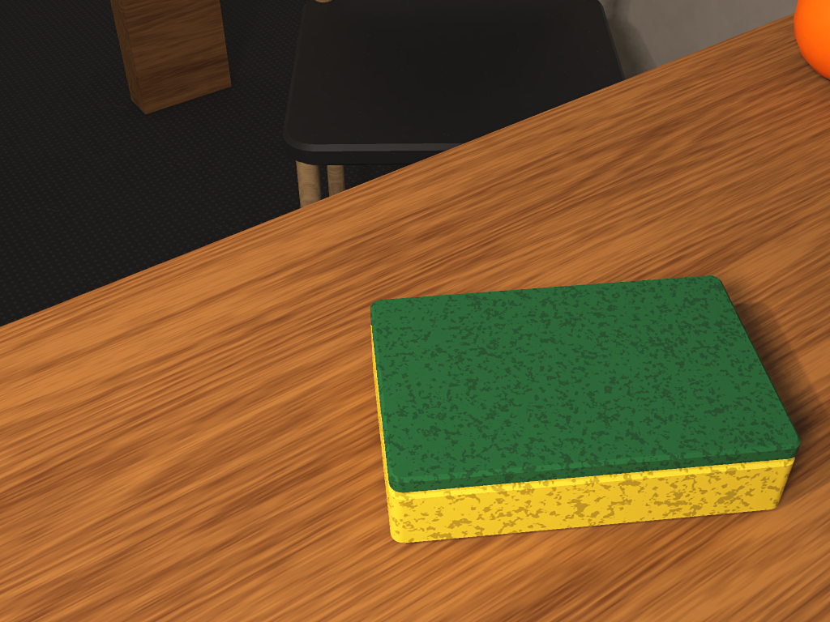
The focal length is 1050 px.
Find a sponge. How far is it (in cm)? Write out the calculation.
Position in the image: (573, 409)
Endpoints: (378, 422), (773, 386)
Size in the image = √((773 - 378)² + (422 - 386)²) = 397 px
Actual size ≈ 11.1 cm
Depth = focal length · actual size / size in the image = 1050 · 11.1 / 397 = 29.4 cm
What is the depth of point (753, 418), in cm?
28.6
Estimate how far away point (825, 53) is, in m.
0.452
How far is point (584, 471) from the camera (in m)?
0.276
